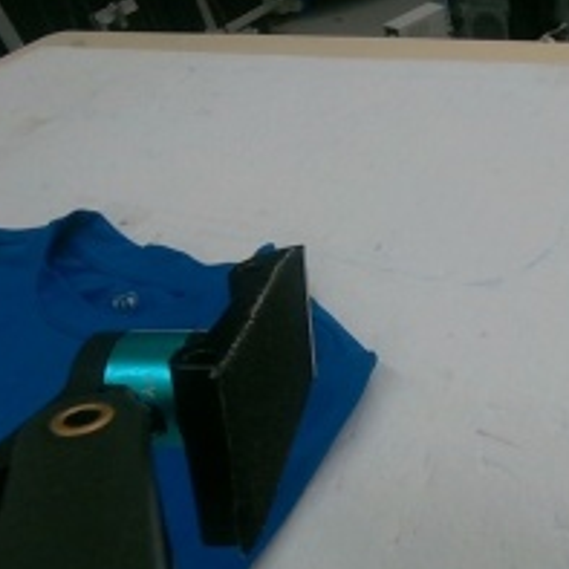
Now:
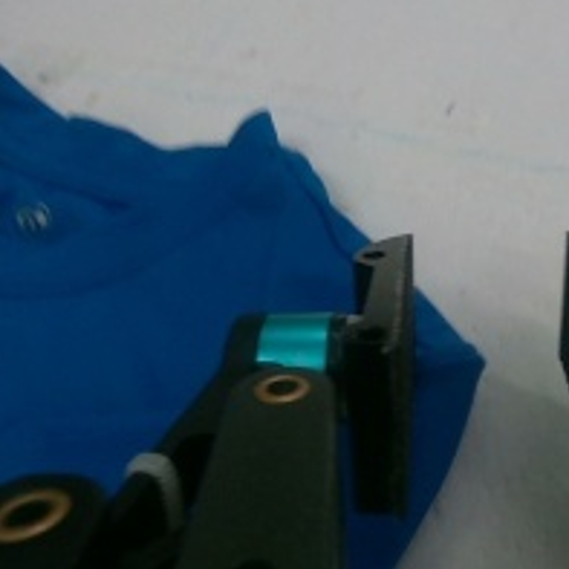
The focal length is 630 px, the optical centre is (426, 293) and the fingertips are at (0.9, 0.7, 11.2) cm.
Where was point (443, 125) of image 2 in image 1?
[373, 254]
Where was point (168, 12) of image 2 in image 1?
[209, 186]
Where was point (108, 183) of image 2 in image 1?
[173, 282]
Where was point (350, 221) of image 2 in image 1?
[323, 308]
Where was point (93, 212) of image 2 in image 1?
[165, 297]
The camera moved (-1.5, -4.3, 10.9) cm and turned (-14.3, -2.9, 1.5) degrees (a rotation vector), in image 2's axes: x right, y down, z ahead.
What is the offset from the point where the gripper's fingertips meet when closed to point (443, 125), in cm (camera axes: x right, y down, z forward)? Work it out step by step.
In image 1: (373, 254)
Lens distortion: small
With the camera's turn undone = (373, 254) rotated by (14.3, 2.9, -1.5) degrees = (400, 92)
Disparity in x = 400 - 443 = -43 px
Pixels from centre = 400 - 426 = -26 px
Depth = (focal length * move right - pixels from centre * move ahead) / disparity = (630 * (-1.5) - (-26) * 10.9) / (-43) = (-945 - (-283.4)) / (-43) = -661.6 / (-43) = 15.4 cm
Right of the camera = (x - centre x) * depth / focal length = (443 - 426) * 15.4 / 630 = 0.4 cm
Down from the camera = (y - centre y) * depth / focal length = (125 - 293) * 15.4 / 630 = -4.1 cm
From the fingertips = (right, down, depth) - fingertips = (0.4, -4.1, 15.4) - (0.9, 0.7, 11.2) = (-0.5, -4.8, 4.2) cm
Between the fingers? no
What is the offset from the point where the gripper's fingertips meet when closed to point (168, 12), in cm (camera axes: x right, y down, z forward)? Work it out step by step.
In image 1: (209, 186)
Lens distortion: small
With the camera's turn undone = (209, 186) rotated by (14.3, 2.9, -1.5) degrees = (224, 23)
Disparity in x = 224 - 168 = 56 px
Pixels from centre = 224 - 426 = -202 px
Depth = (focal length * move right - pixels from centre * move ahead) / disparity = (630 * (-1.5) - (-202) * 10.9) / 56 = (-945 - (-2201.8)) / 56 = 1256.8 / 56 = 22.4 cm
Right of the camera = (x - centre x) * depth / focal length = (168 - 426) * 22.4 / 630 = -9.2 cm
Down from the camera = (y - centre y) * depth / focal length = (12 - 293) * 22.4 / 630 = -10.0 cm
From the fingertips = (right, down, depth) - fingertips = (-9.2, -10.0, 22.4) - (0.9, 0.7, 11.2) = (-10.1, -10.7, 11.2) cm
Between the fingers? no
